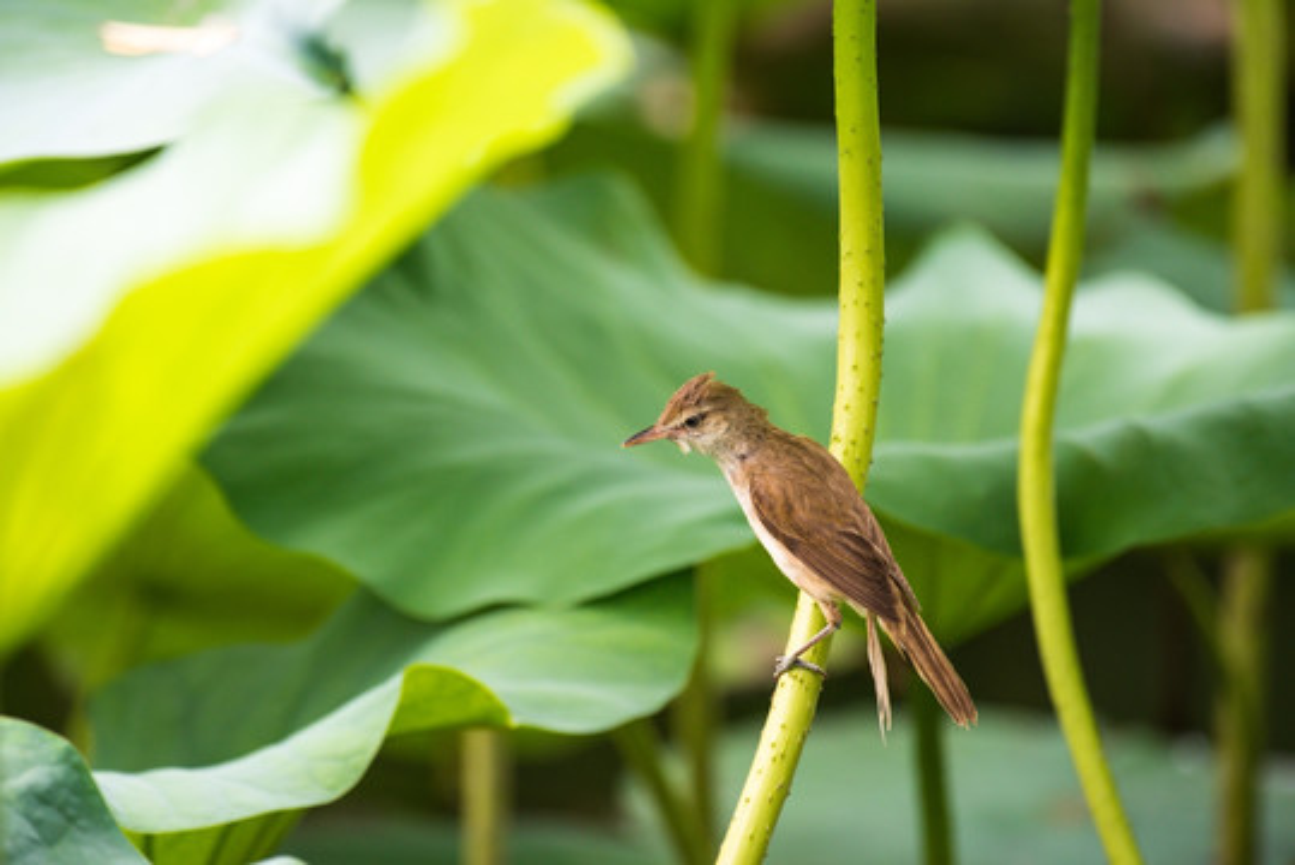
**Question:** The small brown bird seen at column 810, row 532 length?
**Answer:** The estimate for the length of the small brown bird seen at column 810, row 532 is 170 millimeters.

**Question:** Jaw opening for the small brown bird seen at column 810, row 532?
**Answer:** The span of the small brown bird seen at column 810, row 532 from edge to edge is 41 millimeters.

